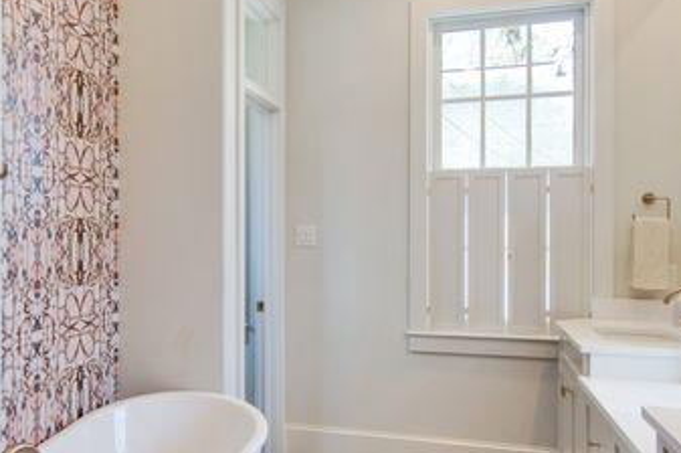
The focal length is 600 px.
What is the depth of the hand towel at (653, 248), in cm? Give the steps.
Opposite edges: (651, 215), (650, 291)
Physical size ≈ 35.7 cm
Size in pixels = √((651 − 650)² + (291 − 215)²) = 76 px
Depth = focal length × physical size ÷ size in pixels = 600 × 35.7 ÷ 76 = 281.8 cm
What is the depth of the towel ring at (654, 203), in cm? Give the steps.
Opposite edges: (634, 205), (671, 205)
Physical size ≈ 17.8 cm
Size in pixels = 671 − 634 = 37 px
Depth = focal length × physical size ÷ size in pixels = 600 × 17.8 ÷ 37 = 288.6 cm
